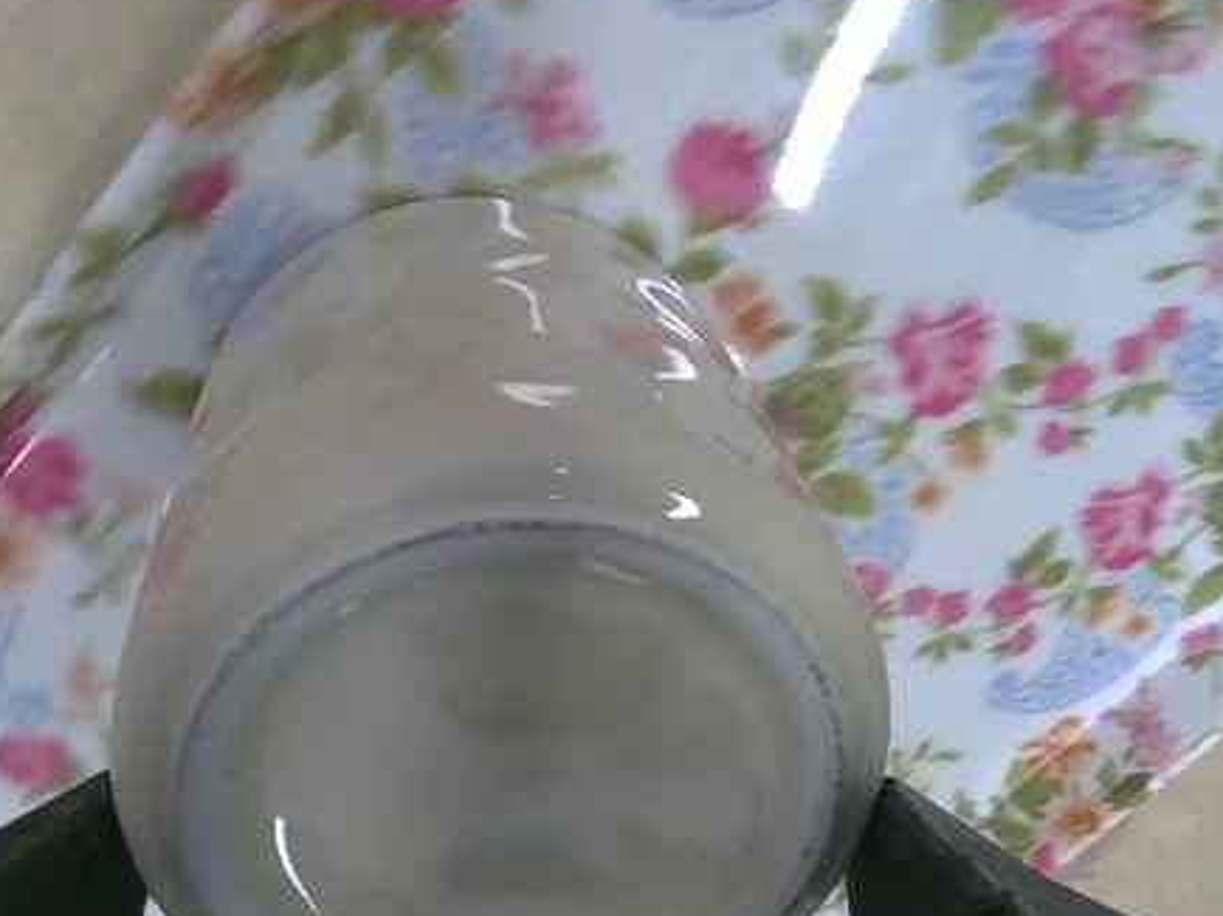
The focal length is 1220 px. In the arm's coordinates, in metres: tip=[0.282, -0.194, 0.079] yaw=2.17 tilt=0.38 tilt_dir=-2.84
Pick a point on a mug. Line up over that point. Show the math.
Mug: pixel (503, 717)
Spot straight below the gripper: (503, 798)
Offset right in the picture ≈ -0.002 m
Offset up in the picture ≈ 0.029 m
Picture right, in the arm's axes = (cos(yaw), sin(yaw)) = (cos(2.17), sin(2.17)) = (-0.564, 0.826)
Picture up, in the arm's axes = (-sin(yaw), cos(yaw)) = (-0.826, -0.564)
Move = offset right × picture right + offset up × picture up = -0.002 × (-0.564, 0.826) + 0.029 × (-0.826, -0.564) = (-0.023, -0.018) m
New position = tip + move = (0.282, -0.194) + (-0.023, -0.018) = (0.259, -0.212) m
Distance to move = √((-0.023)² + (-0.018)²) = 0.029 m
Lined up to begin with (within 0.02 m)? 0.029 ≥ 0.02, so no
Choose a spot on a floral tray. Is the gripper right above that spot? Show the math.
Floral tray: pixel (1134, 209)
Spot straight below the gripper: (503, 798)
Offset right in the picture ≈ 0.106 m
Offset up in the picture ≈ 0.058 m
Picture right, in the arm's axes = (cos(yaw), sin(yaw)) = (cos(2.17), sin(2.17)) = (-0.564, 0.826)
Picture up, in the arm's axes = (-sin(yaw), cos(yaw)) = (-0.826, -0.564)
Move = offset right × picture right + offset up × picture up = 0.106 × (-0.564, 0.826) + 0.058 × (-0.826, -0.564) = (-0.108, 0.055) m
New position = tip + move = (0.282, -0.194) + (-0.108, 0.055) = (0.174, -0.139) m
Distance to move = √((-0.108)² + 0.055²) = 0.121 m
Lined up (within 0.02 m)? 0.121 ≥ 0.02, so no
